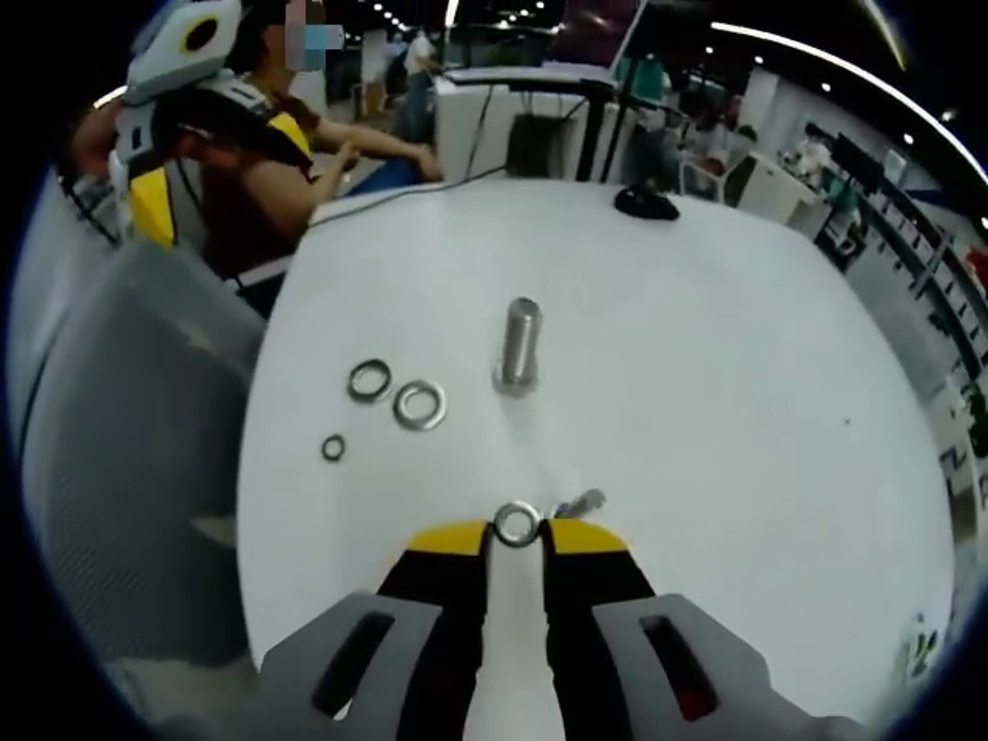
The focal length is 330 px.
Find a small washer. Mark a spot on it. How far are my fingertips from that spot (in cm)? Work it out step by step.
Where the fingertips would meet: at (513, 526), depth ~ 12.5 cm
Small washer: at (420, 386), depth ~ 21.8 cm
Ahead = object depth - fingertip depth = 21.8 - 12.5 = 9.3 cm
Right of the fingertips ~ -6.1 cm
Down from the fingertips ~ -5.5 cm
Total distance = sqrt(ahead**2 + right**2 + down**2) = sqrt(9.3**2 + (-6.1)**2 + (-5.5)**2) = 12.4 cm
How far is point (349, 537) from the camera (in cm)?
15.7
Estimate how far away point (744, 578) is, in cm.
14.7
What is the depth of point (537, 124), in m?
1.53
